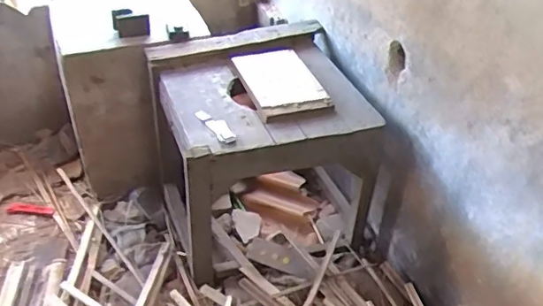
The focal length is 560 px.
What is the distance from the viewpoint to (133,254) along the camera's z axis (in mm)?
1288

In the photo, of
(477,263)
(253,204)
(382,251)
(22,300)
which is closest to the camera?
(477,263)

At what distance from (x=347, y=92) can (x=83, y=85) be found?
575mm

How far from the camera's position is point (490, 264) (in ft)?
3.318

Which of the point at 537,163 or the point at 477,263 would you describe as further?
the point at 477,263

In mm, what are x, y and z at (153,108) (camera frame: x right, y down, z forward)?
(-267, -101, 1260)

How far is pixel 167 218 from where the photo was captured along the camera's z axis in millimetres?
1376

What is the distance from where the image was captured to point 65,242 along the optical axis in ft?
4.421

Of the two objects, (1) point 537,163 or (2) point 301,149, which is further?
(2) point 301,149

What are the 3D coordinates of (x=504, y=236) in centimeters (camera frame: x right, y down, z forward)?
(40.0, 14.3, 95.6)

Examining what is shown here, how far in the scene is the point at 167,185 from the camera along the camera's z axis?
1.407m

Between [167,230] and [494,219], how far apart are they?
75.5 cm

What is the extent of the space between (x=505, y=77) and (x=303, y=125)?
0.384 meters

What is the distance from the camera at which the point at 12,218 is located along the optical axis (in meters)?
1.391

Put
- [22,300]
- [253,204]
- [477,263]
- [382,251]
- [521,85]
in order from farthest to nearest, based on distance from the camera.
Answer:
[253,204] → [382,251] → [22,300] → [477,263] → [521,85]

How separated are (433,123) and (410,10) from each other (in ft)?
0.713

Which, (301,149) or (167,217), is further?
(167,217)

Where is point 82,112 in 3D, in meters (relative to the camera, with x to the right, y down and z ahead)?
(-0.428, -0.091, 1.262)

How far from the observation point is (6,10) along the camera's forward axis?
52.77 inches

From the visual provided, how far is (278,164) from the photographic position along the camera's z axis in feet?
3.543

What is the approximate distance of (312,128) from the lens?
3.580 ft

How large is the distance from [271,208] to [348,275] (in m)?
0.328

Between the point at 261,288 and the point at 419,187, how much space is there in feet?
1.333
